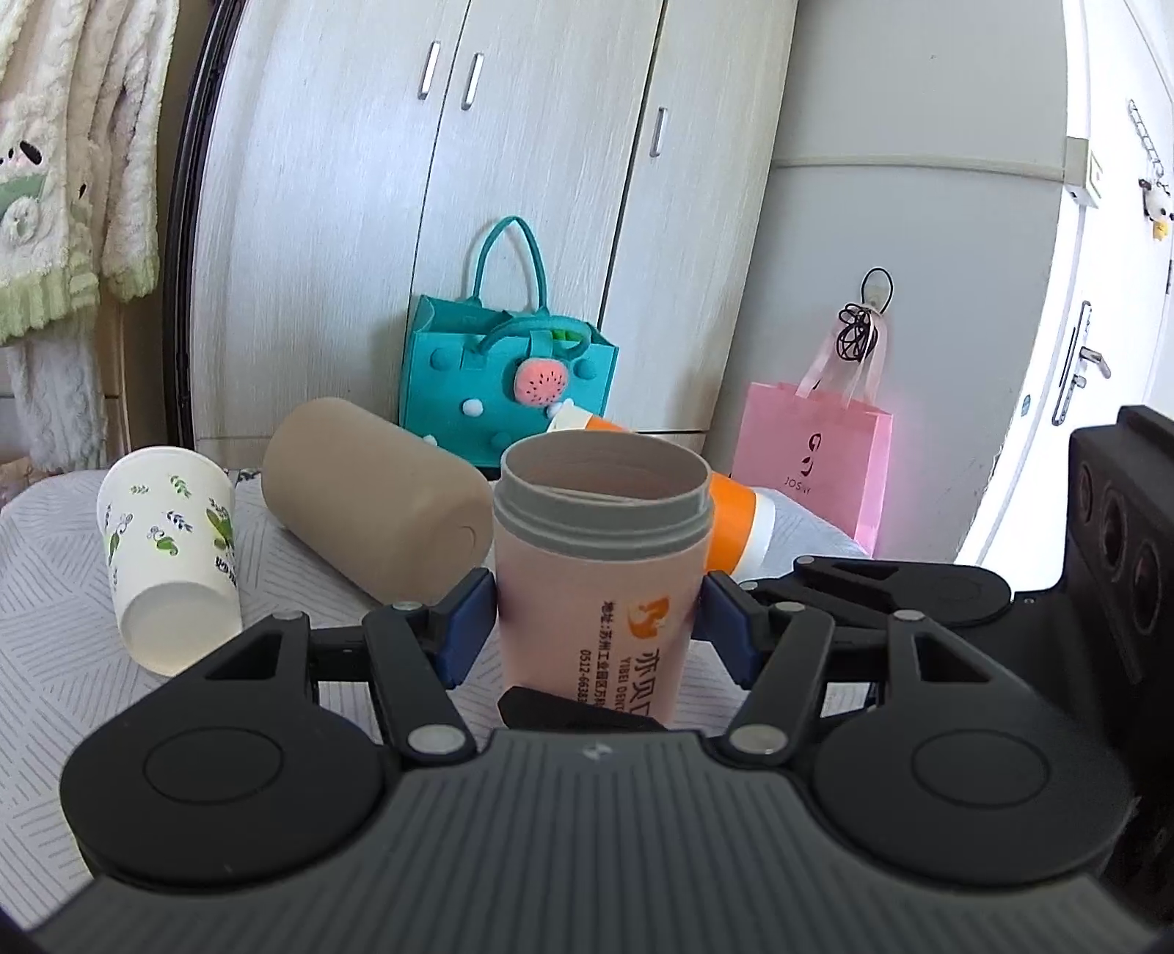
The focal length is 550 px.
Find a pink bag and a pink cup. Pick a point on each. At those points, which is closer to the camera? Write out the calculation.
Pink bag: pixel (813, 445), depth ≈ 90.1 cm
Pink cup: pixel (601, 518), depth ≈ 11.8 cm
Depths: 11.8 < 90.1
Answer: pink cup
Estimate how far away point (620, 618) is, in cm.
12.3
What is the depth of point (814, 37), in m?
0.90
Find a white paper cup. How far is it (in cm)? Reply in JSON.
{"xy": [165, 501], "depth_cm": 16.5}
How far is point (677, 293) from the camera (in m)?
1.05
